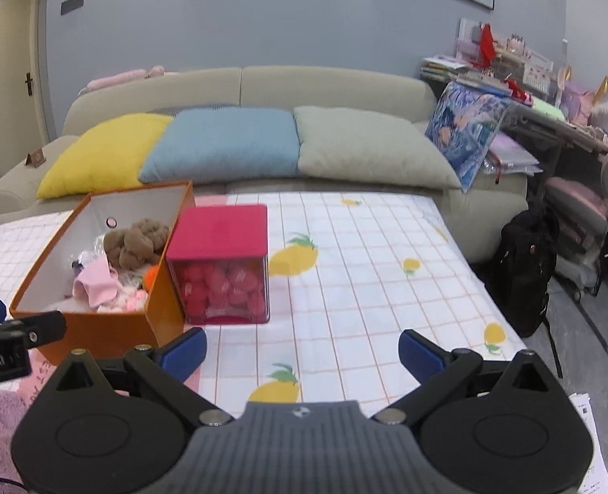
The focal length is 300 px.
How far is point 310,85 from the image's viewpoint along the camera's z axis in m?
1.23

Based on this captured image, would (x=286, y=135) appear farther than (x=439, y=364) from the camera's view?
Yes

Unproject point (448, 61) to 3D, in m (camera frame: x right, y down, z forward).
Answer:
(0.747, -0.976, 1.203)

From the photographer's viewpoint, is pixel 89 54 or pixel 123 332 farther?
pixel 89 54

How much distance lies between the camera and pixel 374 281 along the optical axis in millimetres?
465

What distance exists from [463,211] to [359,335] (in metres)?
0.65

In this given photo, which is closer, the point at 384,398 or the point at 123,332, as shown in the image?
the point at 123,332

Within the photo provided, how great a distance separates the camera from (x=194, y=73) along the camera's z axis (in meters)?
1.19

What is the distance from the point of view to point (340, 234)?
1.865 ft

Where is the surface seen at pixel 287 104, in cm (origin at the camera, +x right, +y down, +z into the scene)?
(-7.3, -64.1, 123.8)

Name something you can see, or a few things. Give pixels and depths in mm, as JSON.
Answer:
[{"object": "low table", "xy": [368, 271], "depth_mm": 487}]

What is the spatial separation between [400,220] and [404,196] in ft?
0.44

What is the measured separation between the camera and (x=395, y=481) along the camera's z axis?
3.7cm

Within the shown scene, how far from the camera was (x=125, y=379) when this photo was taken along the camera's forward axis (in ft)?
0.24

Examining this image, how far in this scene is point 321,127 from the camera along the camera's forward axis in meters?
0.79

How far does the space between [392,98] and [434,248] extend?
1040 mm

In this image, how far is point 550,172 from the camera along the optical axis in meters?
1.37

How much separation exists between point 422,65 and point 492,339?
5.072ft
